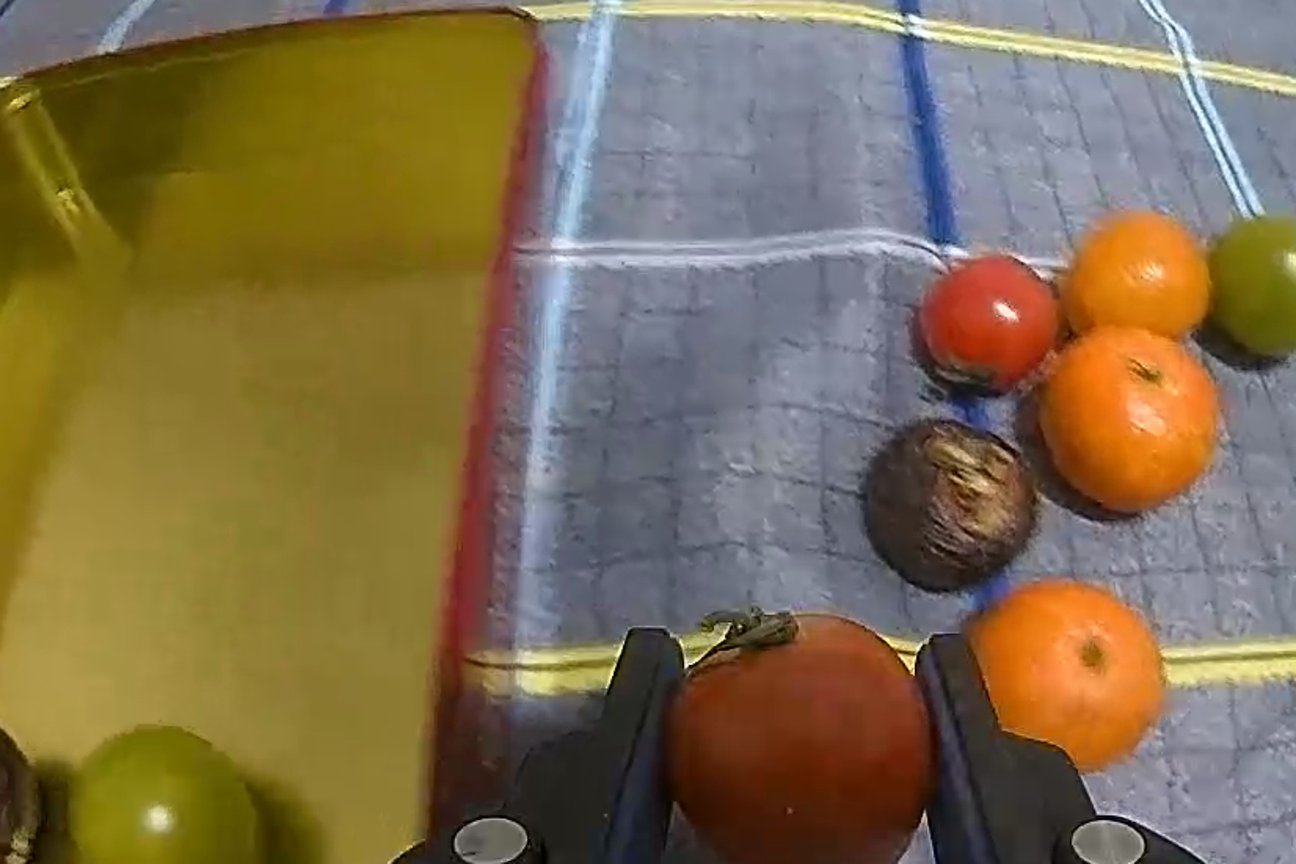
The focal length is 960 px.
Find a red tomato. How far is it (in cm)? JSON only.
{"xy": [993, 312], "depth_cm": 20.3}
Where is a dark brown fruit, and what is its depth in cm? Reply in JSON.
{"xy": [950, 496], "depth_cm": 18.3}
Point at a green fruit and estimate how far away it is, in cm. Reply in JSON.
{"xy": [157, 808], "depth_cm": 12.1}
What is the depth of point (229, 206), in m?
0.238
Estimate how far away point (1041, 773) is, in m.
0.086
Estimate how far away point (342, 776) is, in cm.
15.9
